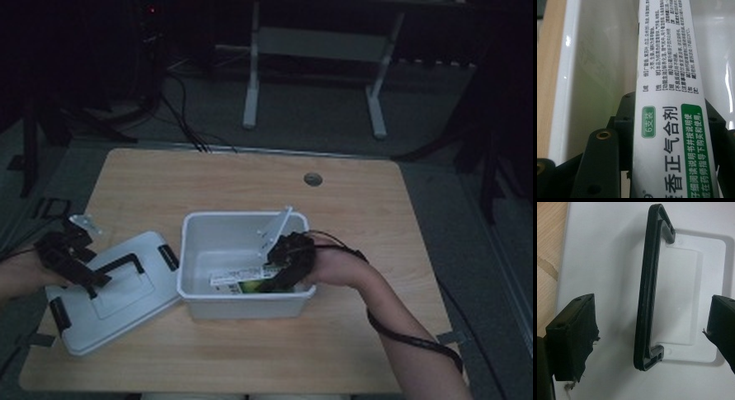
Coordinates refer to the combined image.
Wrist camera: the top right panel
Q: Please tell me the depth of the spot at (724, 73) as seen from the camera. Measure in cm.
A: 20.2 centimetres
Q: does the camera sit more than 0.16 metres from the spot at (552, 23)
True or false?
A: True
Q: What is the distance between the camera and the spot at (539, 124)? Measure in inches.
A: 8.2 inches
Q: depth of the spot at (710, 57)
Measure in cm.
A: 20.9 centimetres
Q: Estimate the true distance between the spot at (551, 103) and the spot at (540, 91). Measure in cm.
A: 2.3 centimetres
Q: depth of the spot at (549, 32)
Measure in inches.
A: 9.2 inches
